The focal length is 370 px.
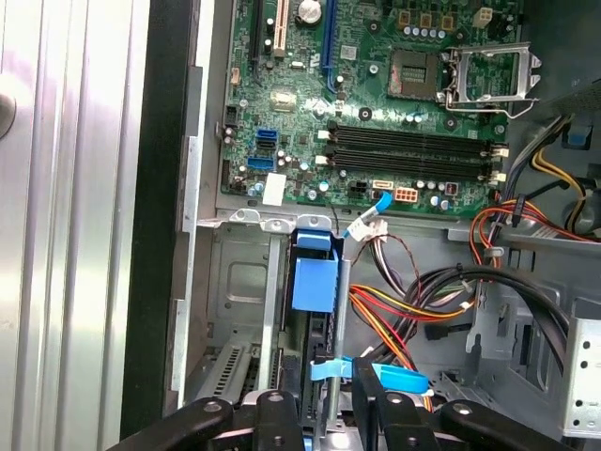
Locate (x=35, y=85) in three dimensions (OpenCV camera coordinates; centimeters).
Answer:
(-24.1, -13.2, 33.3)

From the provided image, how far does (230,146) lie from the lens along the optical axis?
0.317 meters

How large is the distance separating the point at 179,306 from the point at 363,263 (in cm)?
19.6

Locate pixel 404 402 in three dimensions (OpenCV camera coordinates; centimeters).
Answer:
(3.1, 5.1, 11.0)

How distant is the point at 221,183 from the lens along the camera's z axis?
0.320 m

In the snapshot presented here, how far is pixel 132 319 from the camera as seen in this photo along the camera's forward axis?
167 mm

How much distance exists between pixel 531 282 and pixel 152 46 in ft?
0.881

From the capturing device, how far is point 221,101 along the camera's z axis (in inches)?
12.02

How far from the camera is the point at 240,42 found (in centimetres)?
31.5

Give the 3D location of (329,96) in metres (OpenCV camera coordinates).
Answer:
(0.025, -0.116, 0.319)

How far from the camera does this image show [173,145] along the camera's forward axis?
164mm

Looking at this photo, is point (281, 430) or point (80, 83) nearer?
point (281, 430)

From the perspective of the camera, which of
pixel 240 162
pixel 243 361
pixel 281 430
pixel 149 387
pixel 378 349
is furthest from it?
pixel 240 162

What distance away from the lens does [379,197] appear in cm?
31.8

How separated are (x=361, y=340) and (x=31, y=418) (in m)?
0.318

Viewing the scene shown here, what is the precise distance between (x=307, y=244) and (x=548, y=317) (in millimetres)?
173

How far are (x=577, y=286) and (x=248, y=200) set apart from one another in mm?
245

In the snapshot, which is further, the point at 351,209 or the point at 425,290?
the point at 351,209

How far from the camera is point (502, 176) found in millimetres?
306

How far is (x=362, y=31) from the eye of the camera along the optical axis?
317 mm

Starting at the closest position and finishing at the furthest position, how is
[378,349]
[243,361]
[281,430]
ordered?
1. [281,430]
2. [378,349]
3. [243,361]

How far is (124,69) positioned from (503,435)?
37.7cm

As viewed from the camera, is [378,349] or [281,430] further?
[378,349]
